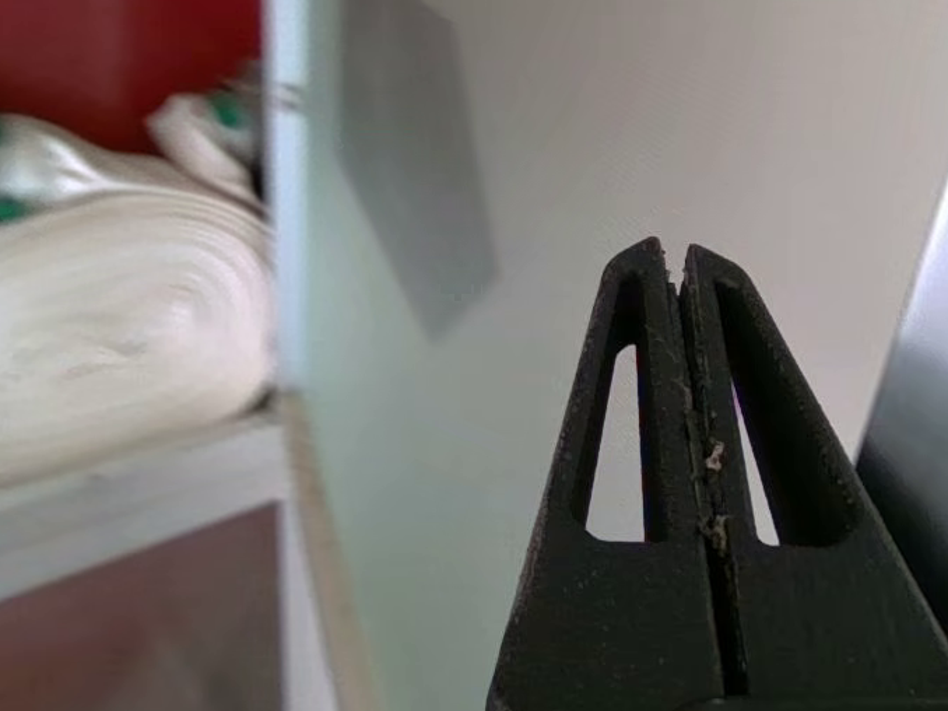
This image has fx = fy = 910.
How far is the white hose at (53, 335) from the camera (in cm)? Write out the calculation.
Real size ≈ 21.7 cm
Edge pixels: (9, 165), (86, 463)
Size in pixels = sqrt((86 - 9)^2 + (463 - 165)^2) = 308 px
Depth = focal length * real size / size in pixels = 910 * 21.7 / 308 = 64.1 cm
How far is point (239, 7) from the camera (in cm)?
71.9
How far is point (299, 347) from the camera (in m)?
0.703
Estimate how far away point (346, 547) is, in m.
0.757
